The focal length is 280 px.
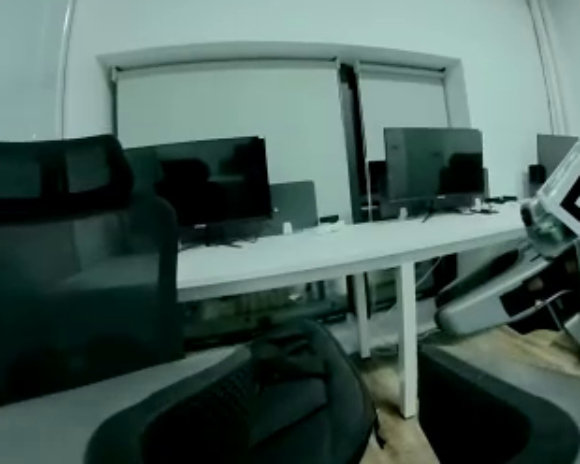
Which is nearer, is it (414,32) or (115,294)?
(115,294)

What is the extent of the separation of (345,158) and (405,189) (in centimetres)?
47.9

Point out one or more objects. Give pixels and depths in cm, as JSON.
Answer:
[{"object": "dark bag", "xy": [272, 375], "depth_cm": 36.9}]

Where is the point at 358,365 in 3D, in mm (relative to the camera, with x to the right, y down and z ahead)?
(375, 786, 1542)

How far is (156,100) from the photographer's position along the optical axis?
1.484 metres

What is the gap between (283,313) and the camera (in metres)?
2.215

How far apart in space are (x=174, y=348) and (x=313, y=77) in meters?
1.608

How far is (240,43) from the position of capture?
1389mm

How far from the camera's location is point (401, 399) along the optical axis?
110.3cm

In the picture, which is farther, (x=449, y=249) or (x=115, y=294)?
(x=449, y=249)

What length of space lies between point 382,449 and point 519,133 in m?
2.341

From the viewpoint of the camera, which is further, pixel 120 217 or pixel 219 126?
pixel 219 126

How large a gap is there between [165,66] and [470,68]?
80.28 inches

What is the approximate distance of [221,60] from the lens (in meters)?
1.506

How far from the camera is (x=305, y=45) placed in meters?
1.452

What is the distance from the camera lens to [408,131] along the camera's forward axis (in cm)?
129.5

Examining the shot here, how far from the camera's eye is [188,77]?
1.493 m

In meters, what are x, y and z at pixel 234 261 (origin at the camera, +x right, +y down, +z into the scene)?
(-0.197, 0.103, 1.016)
